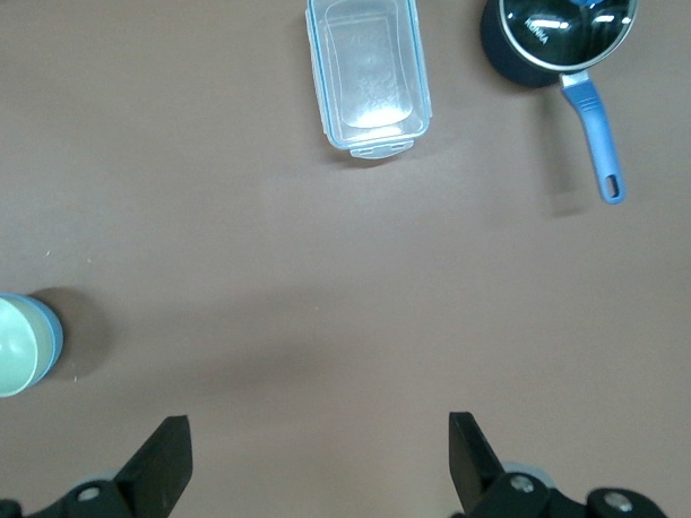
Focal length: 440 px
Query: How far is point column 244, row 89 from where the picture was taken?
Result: 0.613 meters
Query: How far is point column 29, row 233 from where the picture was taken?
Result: 0.626 meters
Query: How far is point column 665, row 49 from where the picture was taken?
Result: 0.617 meters
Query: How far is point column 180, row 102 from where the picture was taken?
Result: 0.613 meters
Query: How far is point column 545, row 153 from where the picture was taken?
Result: 0.628 meters
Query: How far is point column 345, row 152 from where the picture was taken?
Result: 0.623 meters
